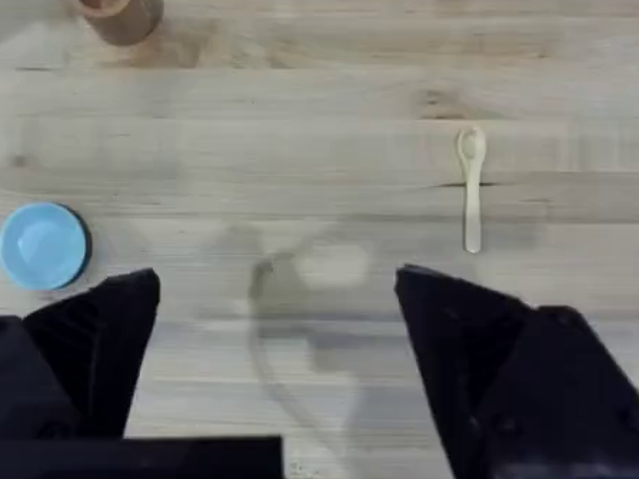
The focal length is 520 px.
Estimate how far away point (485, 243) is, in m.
0.461
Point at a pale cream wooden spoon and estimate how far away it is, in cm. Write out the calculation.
Pixel: (472, 137)
Edges: (471, 127), (471, 252)
Size in pixels = 252 − 127 = 125 px
Physical size ≈ 11.0 cm
Distance from the camera = focal length × physical size / size in pixels = 520 × 11.0 / 125 = 45.8 cm
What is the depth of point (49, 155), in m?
0.477
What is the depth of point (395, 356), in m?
0.462
